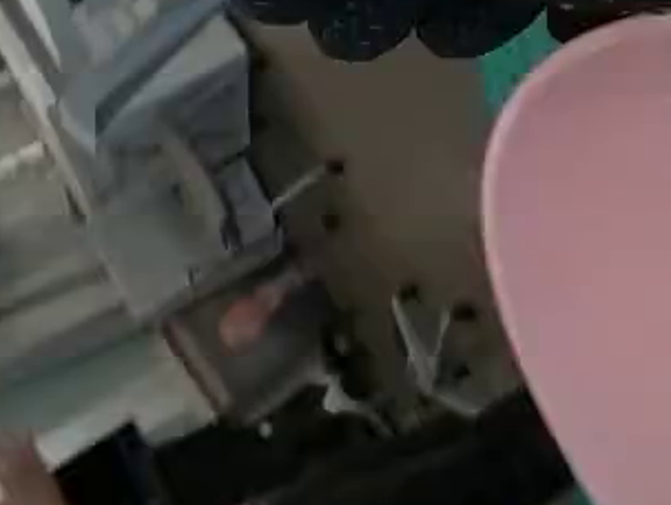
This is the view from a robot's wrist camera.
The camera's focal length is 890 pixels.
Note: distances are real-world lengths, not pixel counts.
Input: How far is it from point (550, 209) over to point (643, 497)? Reply in plain English.
Output: About 94 millimeters, straight-line.
Input: Say which is nearer to the lens: point (554, 147) or point (643, 497). Reply in plain English.
Output: Pretty sure it's point (554, 147).
Input: Say the depth of point (550, 209). Reply in plain English.
Output: Depth: 224 millimeters.
